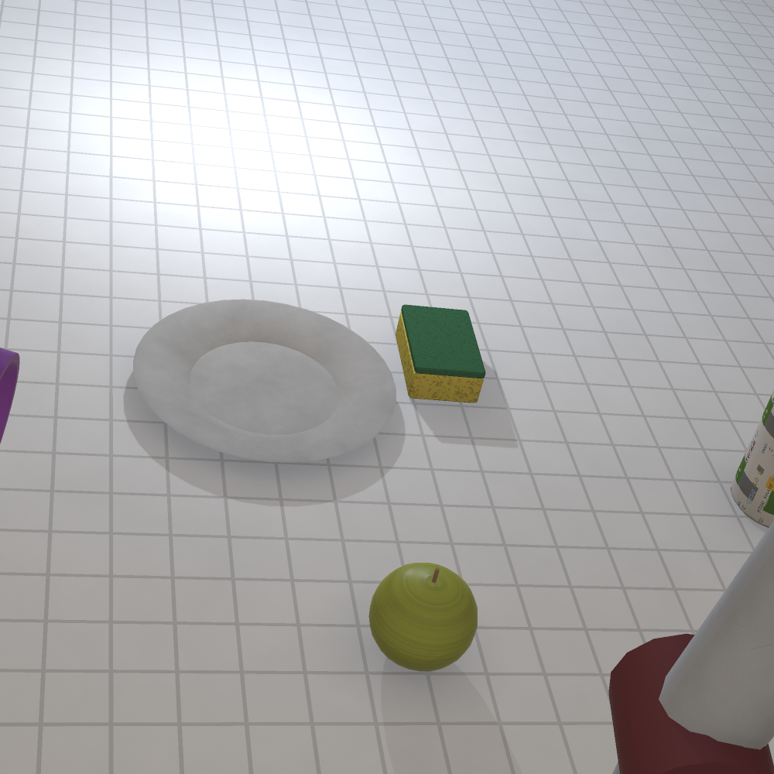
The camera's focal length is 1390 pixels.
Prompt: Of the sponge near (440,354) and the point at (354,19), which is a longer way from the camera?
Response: The point at (354,19).

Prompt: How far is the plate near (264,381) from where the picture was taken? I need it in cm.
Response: 104.8 cm.

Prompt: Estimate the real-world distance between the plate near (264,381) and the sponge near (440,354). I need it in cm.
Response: 13.8 cm.

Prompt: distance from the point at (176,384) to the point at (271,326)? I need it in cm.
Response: 11.1 cm.

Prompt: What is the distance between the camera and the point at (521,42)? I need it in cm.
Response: 168.8 cm.

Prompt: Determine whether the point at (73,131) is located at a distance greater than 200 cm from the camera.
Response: Nope.

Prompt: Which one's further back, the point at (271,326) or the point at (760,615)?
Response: The point at (271,326).

